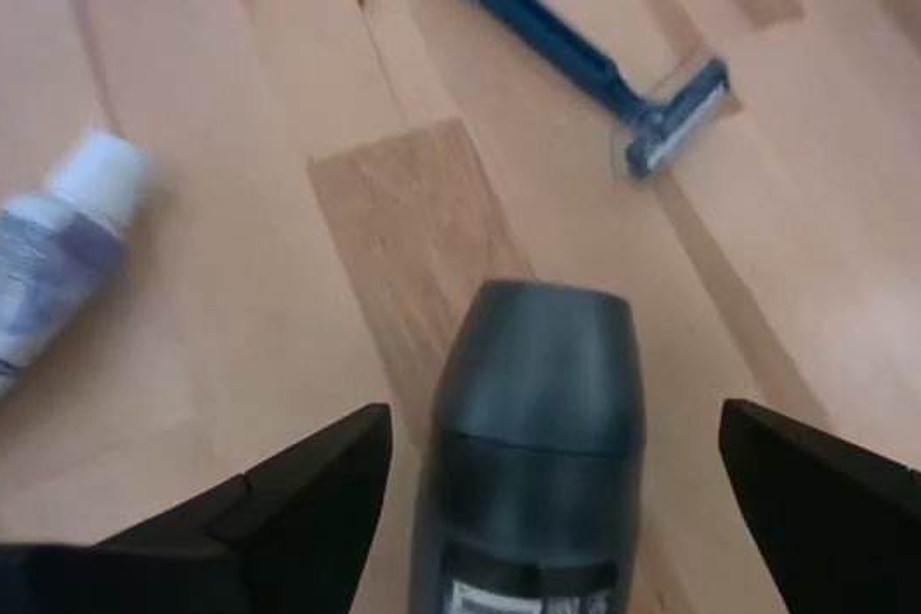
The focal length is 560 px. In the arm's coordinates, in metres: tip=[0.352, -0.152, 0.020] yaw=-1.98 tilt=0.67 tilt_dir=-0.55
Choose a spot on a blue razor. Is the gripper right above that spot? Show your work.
Blue razor: at (621, 87)
Where the gripper would land: (564, 415)
Error right in the image ≈ 0.027 m
Error up in the image ≈ 0.106 m
Image right, in the arm's axes = (cos(yaw), sin(yaw)) = (cos(-1.98), sin(-1.98)) = (-0.398, -0.917)
Image up, in the arm's axes = (-sin(yaw), cos(yaw)) = (0.917, -0.398)
Move = error right · image right + error up · image up = 0.027 · (-0.398, -0.917) + 0.106 · (0.917, -0.398) = (0.086, -0.067) m
Goal = tip + move = (0.352, -0.152) + (0.086, -0.067) = (0.438, -0.219) m
Length of the move = √(0.086² + (-0.067)²) = 0.109 m
Lined up (within 0.02 m)? 0.109 ≥ 0.02, so no
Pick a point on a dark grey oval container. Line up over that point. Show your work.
Dark grey oval container: at (529, 441)
Where the gripper would land: (564, 415)
Error right in the image ≈ -0.008 m
Error up in the image ≈ -0.006 m
Image right, in the arm's axes = (cos(yaw), sin(yaw)) = (cos(-1.98), sin(-1.98)) = (-0.398, -0.917)
Image up, in the arm's axes = (-sin(yaw), cos(yaw)) = (0.917, -0.398)
Move = error right · image right + error up · image up = -0.008 · (-0.398, -0.917) + (-0.006) · (0.917, -0.398) = (-0.002, 0.010) m
Goal = tip + move = (0.352, -0.152) + (-0.002, 0.010) = (0.350, -0.142) m
Length of the move = √((-0.002)² + 0.010²) = 0.010 m
Lined up before the move (within 0.02 m)? 0.010 < 0.02, so yes
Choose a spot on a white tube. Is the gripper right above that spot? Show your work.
White tube: at (32, 261)
Where the gripper would land: (564, 415)
Error right in the image ≈ -0.111 m
Error up in the image ≈ 0.032 m
Image right, in the arm's axes = (cos(yaw), sin(yaw)) = (cos(-1.98), sin(-1.98)) = (-0.398, -0.917)
Image up, in the arm's axes = (-sin(yaw), cos(yaw)) = (0.917, -0.398)
Move = error right · image right + error up · image up = -0.111 · (-0.398, -0.917) + 0.032 · (0.917, -0.398) = (0.074, 0.089) m
Goal = tip + move = (0.352, -0.152) + (0.074, 0.089) = (0.426, -0.063) m
Length of the move = √(0.074² + 0.089²) = 0.116 m
Lined up (within 0.02 m)? 0.116 ≥ 0.02, so no
